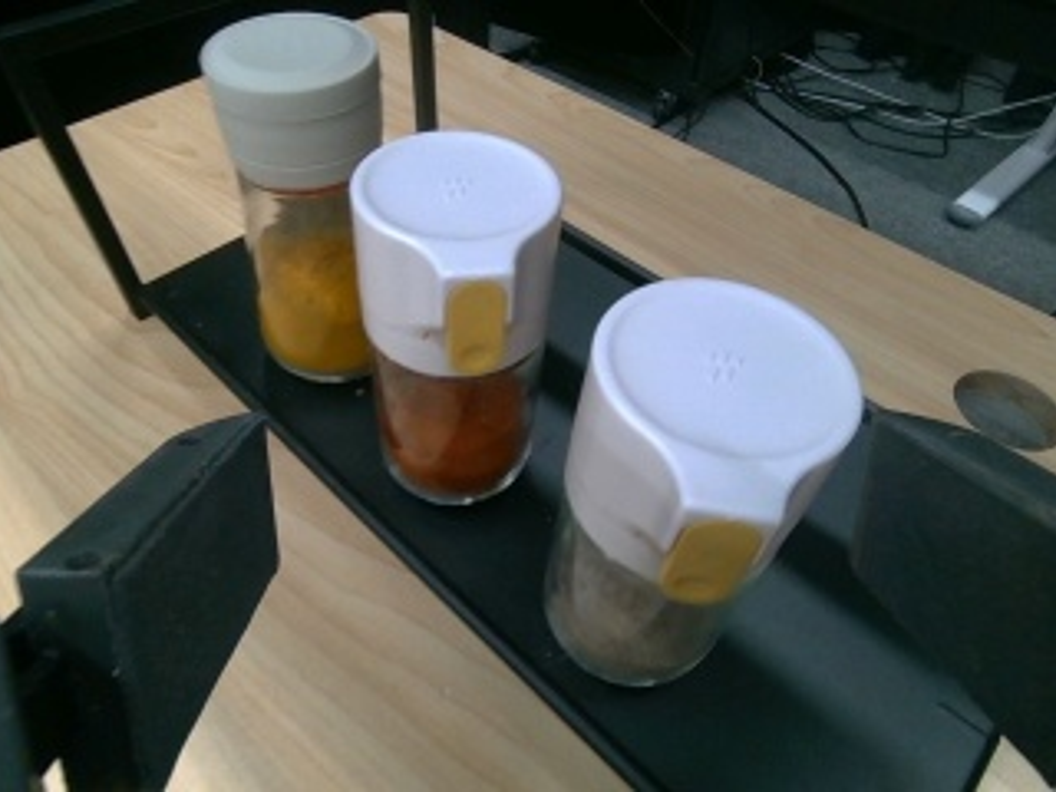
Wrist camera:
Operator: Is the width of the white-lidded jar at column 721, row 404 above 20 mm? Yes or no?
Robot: yes
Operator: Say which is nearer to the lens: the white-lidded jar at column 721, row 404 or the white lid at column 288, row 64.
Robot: Of the white-lidded jar at column 721, row 404 and the white lid at column 288, row 64, the lower depth value goes to the white-lidded jar.
